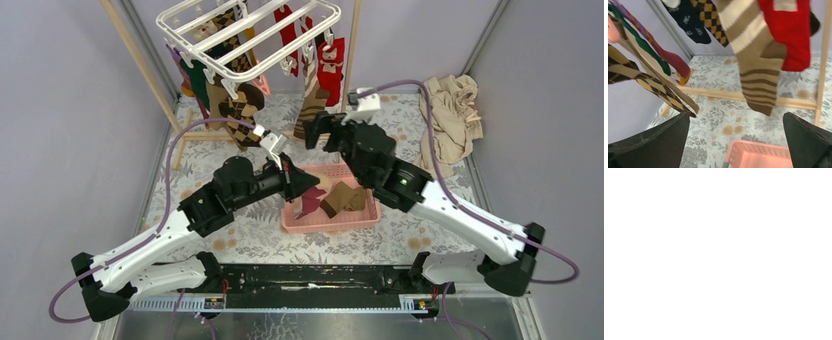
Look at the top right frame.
TCP to the red sock at (788, 31) along tool axis (inches): 7.0
end effector advance needed to reach the tan striped sock at (757, 70) (inches): 5.9
lateral correction for the tan striped sock at (757, 70): right
the red sock at (788, 31) sideways correction (inches): right: 3.4
